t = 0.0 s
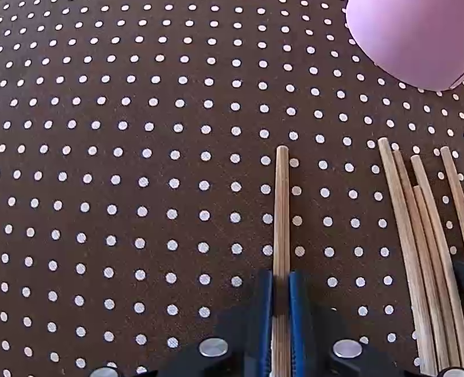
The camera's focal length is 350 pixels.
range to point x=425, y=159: 0.141 m
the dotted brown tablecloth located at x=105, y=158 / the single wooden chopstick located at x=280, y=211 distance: 0.071 m
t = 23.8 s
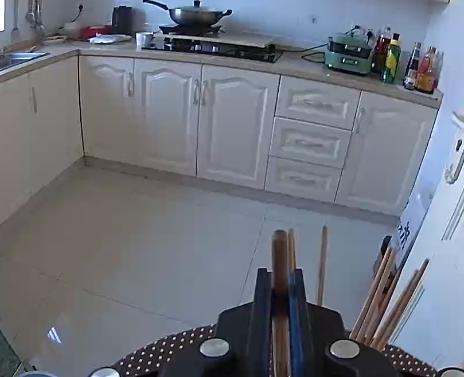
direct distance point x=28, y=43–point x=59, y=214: 1.192 m
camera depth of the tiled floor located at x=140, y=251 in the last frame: 1.548 m
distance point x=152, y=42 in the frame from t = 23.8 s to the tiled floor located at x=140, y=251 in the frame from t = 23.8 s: 1.160 m
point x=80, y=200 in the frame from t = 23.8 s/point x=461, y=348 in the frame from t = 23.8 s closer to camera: point x=461, y=348 in the frame from t = 23.8 s
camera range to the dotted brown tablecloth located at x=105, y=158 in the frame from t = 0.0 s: 0.134 m
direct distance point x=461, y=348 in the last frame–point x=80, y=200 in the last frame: 1.837 m
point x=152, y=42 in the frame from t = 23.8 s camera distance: 1.884 m
